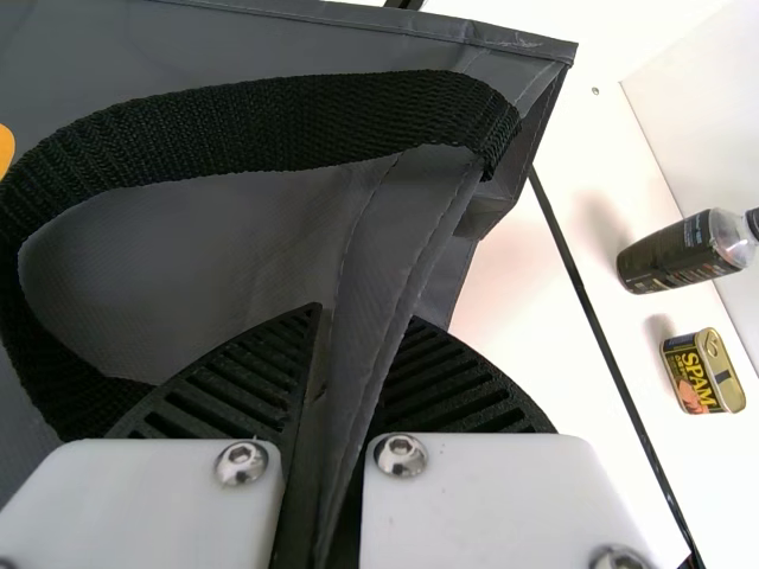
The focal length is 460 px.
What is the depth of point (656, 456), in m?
0.519
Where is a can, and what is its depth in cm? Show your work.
Pixel: (700, 366)
Edges: (687, 334), (717, 411)
Size in pixels = sqrt((717 - 687)**2 + (411 - 334)**2) = 83 px
Actual size ~ 9.2 cm
Distance from the camera = focal length * actual size / size in pixels = 460 * 9.2 / 83 = 51.0 cm
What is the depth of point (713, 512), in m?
0.536
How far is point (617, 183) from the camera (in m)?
0.653
